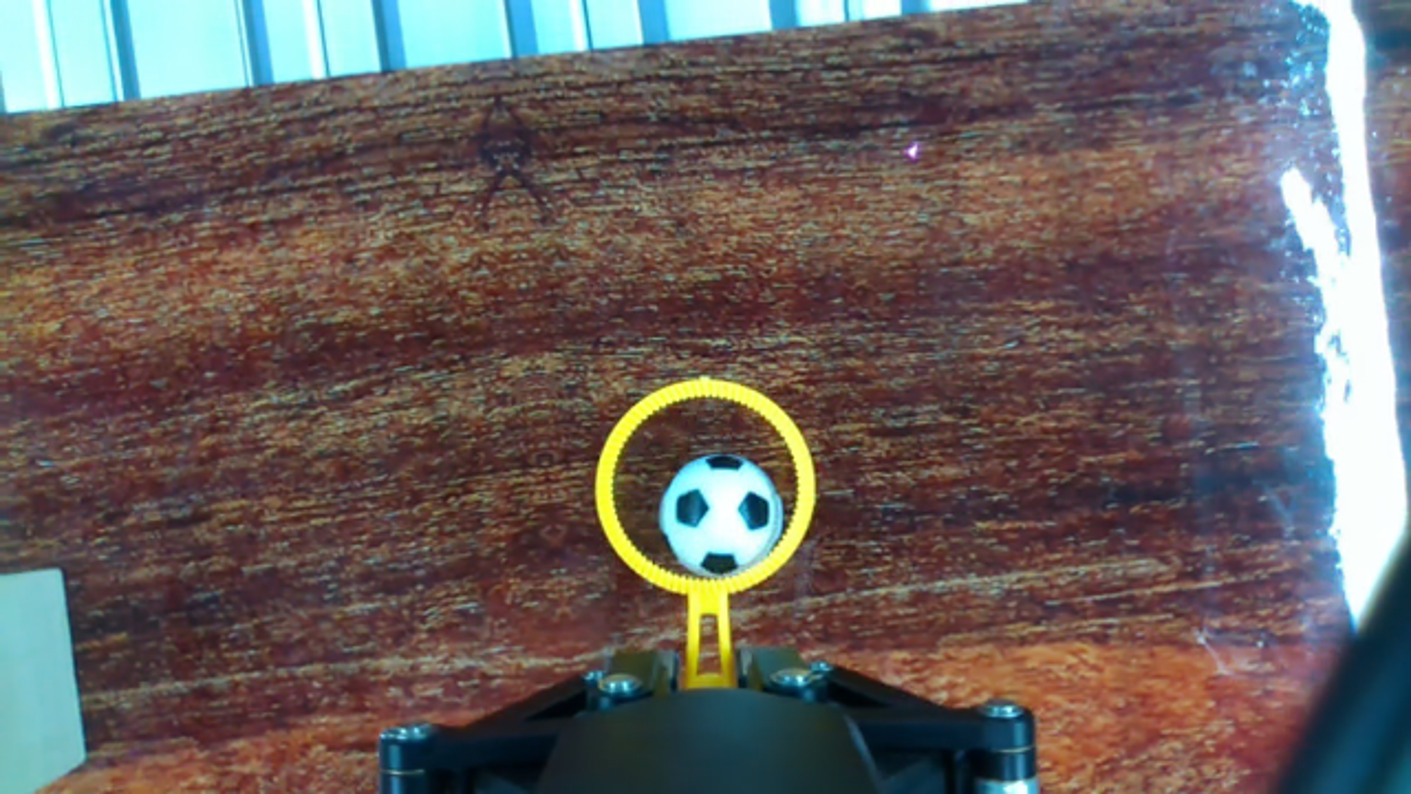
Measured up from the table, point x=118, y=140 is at 0 millimeters.
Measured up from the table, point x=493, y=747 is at 179 millimeters.
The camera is 303 millimeters above the table.
